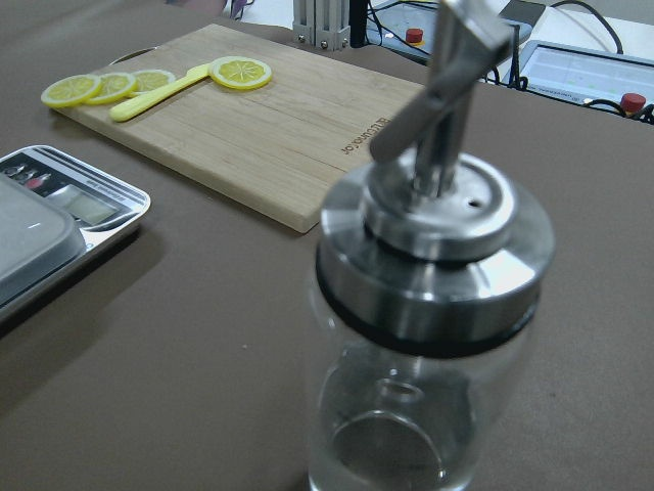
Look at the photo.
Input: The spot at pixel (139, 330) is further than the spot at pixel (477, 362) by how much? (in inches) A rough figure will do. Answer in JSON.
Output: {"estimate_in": 7}
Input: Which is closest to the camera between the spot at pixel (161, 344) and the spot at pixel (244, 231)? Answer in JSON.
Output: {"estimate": "spot at pixel (161, 344)"}
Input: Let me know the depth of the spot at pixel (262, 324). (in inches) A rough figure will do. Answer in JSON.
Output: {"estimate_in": 11}
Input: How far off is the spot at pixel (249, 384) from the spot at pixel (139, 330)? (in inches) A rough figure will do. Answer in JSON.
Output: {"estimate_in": 3}
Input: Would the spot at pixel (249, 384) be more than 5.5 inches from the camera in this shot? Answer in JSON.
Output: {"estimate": true}
